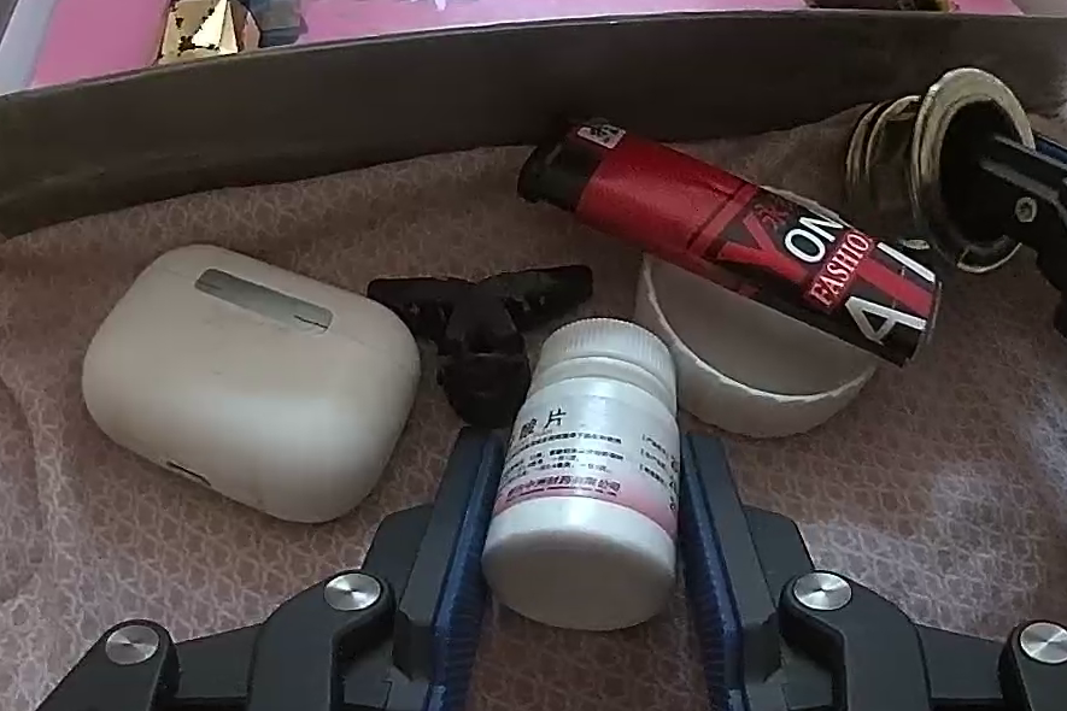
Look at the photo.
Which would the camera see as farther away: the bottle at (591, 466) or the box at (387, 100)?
box
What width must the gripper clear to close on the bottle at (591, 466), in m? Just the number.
0.025
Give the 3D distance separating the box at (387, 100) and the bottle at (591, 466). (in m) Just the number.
0.074
